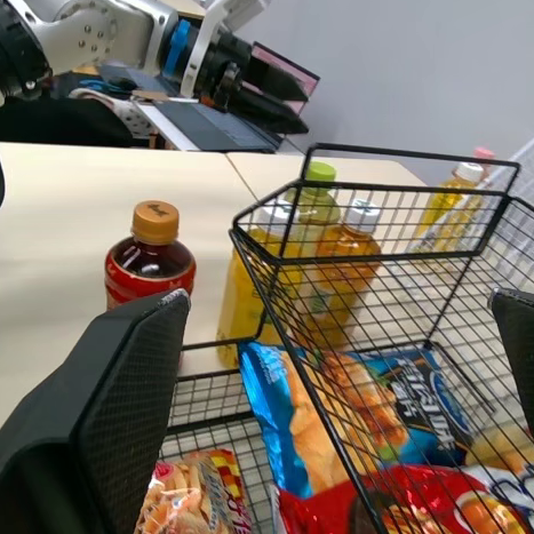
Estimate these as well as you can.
Q: I'm curious how wide the gold cap is. Measure in mm.
A: around 29 millimetres
Q: What distance is the red bottle seen at (150, 262) from the camera at, in mm?
A: around 310 millimetres
Q: I'd like to know the distance between the yellow bottle seen at (241, 310) and the red bottle seen at (150, 262). Measure in mm.
A: around 88 millimetres
